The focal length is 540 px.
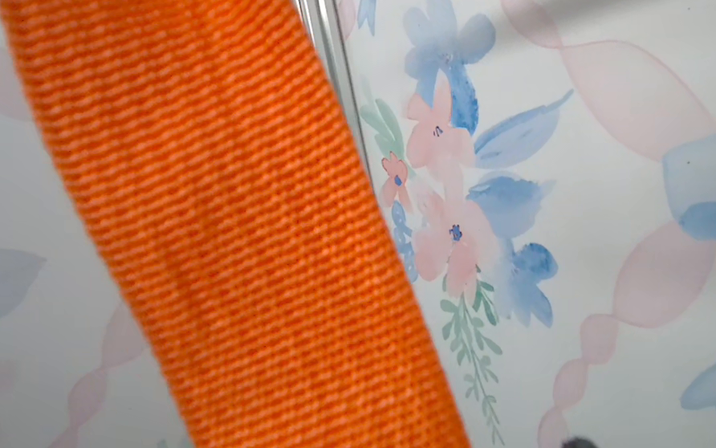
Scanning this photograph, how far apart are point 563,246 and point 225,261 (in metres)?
0.327

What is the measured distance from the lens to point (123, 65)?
0.071 m

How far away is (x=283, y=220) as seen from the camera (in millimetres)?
73

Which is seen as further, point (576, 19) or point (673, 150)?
point (576, 19)

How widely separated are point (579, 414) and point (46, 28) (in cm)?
39.8

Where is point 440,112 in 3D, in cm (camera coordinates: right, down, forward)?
(7.0, -8.9, 44.1)

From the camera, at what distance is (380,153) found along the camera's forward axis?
0.536 meters

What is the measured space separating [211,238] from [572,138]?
0.307 meters

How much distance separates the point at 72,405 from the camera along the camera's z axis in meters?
0.478

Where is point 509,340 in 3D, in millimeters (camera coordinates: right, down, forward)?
(122, 85, 431)

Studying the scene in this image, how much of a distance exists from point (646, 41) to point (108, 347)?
460 millimetres

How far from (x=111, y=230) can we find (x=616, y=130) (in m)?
0.299

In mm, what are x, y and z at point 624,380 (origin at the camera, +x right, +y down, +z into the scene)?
(172, 93, 340)

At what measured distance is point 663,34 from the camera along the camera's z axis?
0.863 ft

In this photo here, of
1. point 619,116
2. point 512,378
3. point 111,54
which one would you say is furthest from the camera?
point 512,378

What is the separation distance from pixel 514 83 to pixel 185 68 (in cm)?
32.9

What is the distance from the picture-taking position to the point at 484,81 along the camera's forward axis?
38.8 centimetres

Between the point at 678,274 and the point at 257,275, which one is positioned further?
the point at 678,274

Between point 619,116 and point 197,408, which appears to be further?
point 619,116

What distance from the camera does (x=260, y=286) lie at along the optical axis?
0.074 meters

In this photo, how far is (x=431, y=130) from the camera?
0.457 metres

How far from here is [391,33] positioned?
1.553 feet

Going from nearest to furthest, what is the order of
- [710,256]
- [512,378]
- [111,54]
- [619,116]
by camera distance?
[111,54] < [710,256] < [619,116] < [512,378]
